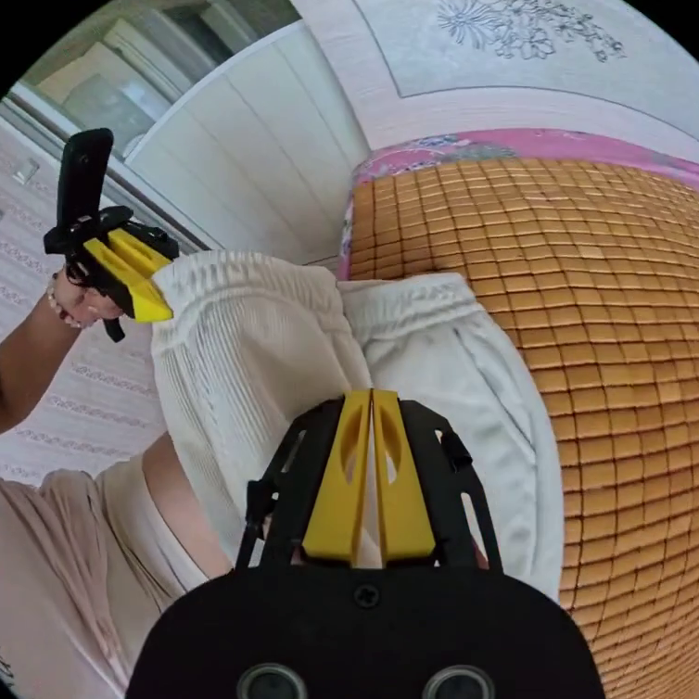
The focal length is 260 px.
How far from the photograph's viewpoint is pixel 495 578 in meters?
0.036

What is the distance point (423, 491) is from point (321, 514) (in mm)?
30

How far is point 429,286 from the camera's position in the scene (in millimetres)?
240

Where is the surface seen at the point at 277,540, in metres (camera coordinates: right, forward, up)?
(-0.019, 0.053, -0.047)

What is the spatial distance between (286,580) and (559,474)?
21.5 centimetres

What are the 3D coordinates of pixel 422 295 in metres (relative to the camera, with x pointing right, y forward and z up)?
(0.069, 0.242, 0.053)

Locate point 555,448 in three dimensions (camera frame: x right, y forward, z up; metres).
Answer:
(0.165, 0.157, -0.073)

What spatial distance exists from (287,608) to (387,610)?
0.066 feet

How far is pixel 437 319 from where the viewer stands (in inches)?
9.39

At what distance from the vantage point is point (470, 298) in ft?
0.758

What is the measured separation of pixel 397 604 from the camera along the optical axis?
34 millimetres

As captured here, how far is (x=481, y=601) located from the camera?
3.2cm

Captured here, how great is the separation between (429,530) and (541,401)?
185mm

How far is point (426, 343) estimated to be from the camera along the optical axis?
236 millimetres

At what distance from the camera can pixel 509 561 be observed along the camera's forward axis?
0.135 metres

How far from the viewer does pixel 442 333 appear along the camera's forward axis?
23.4cm
